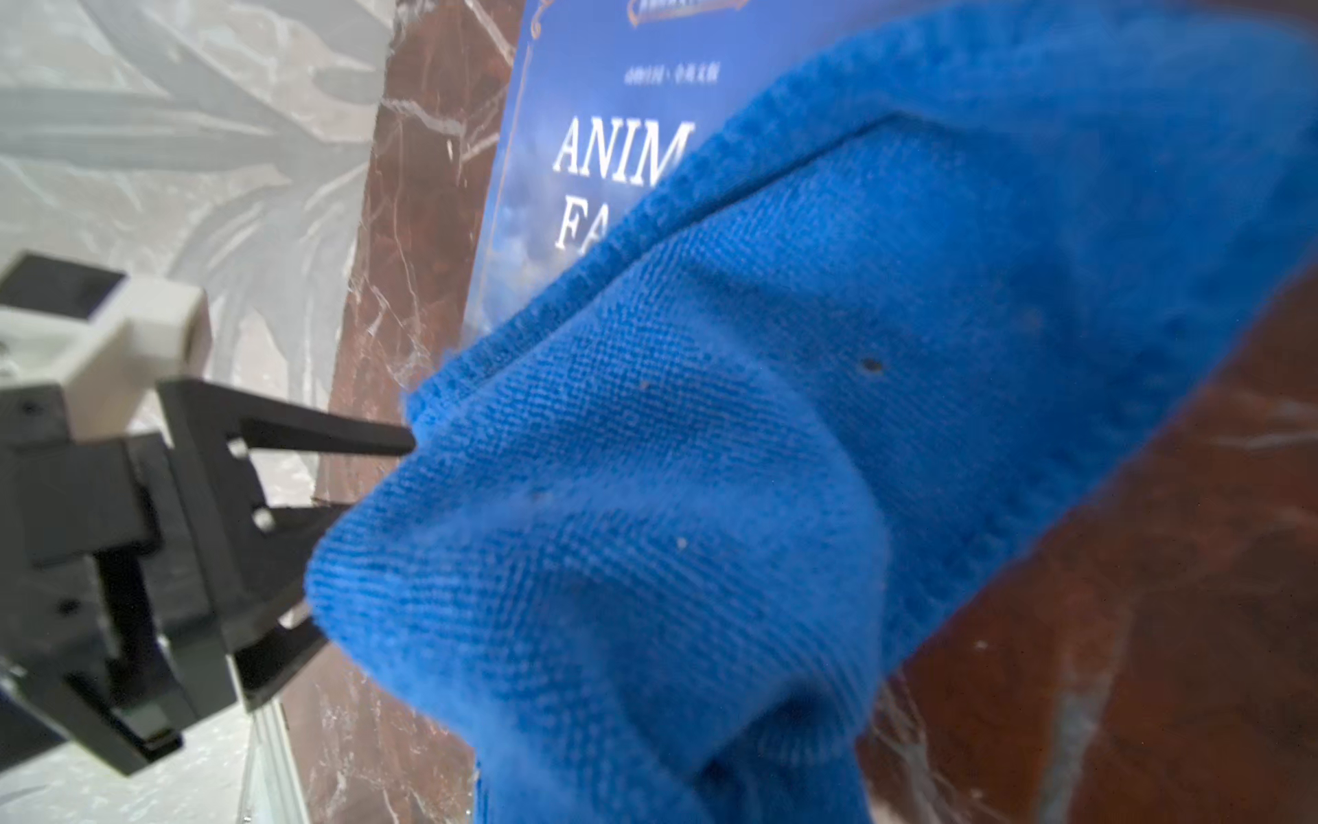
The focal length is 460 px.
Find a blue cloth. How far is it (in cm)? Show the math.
Position in the image: (927, 287)
Opposite edges: (624, 220), (1033, 539)
Span in the image = sqrt((1033 - 624)^2 + (539 - 220)^2) = 519 px
Actual span ≈ 8.5 cm
Depth = focal length * actual span / span in the image = 460 * 8.5 / 519 = 7.5 cm
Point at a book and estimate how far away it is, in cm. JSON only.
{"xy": [633, 75], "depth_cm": 11.7}
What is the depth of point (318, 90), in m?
0.283
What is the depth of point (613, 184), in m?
0.121
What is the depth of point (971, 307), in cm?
6.9
